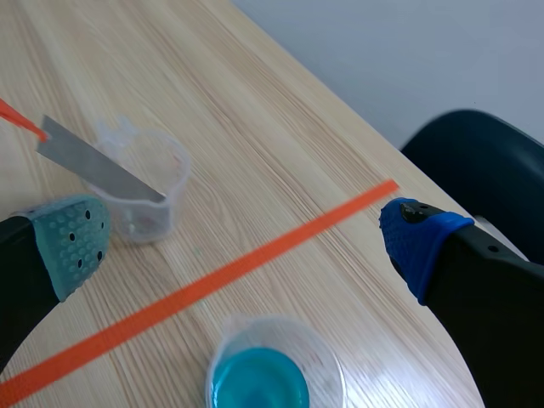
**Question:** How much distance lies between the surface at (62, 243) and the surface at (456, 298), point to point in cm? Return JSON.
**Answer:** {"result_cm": 10.4}

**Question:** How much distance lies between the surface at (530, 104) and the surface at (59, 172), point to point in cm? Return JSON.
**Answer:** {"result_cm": 102.1}

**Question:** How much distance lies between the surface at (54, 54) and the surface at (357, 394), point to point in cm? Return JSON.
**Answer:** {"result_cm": 61.8}

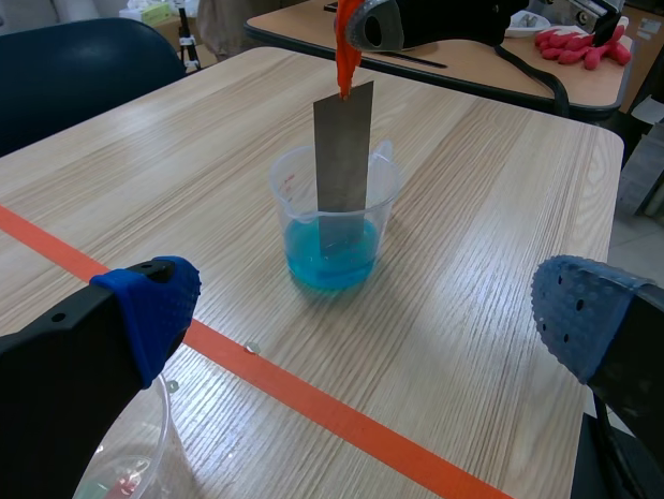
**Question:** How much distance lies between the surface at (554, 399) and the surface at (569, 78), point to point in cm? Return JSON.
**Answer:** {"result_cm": 60.5}

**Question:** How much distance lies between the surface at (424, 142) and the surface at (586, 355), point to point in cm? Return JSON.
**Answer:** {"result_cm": 46.4}

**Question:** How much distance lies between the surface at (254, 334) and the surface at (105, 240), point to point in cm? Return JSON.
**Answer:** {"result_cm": 17.8}

